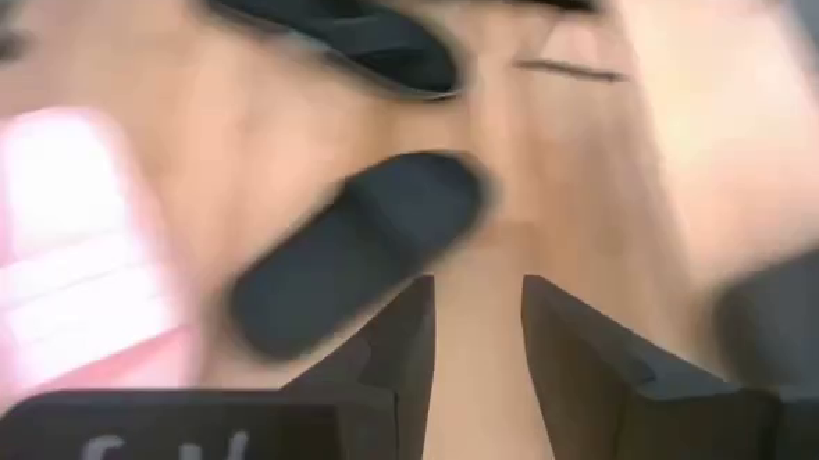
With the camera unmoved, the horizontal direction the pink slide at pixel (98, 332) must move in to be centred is right.
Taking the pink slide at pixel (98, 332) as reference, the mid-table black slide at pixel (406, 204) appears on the right side in the photo.
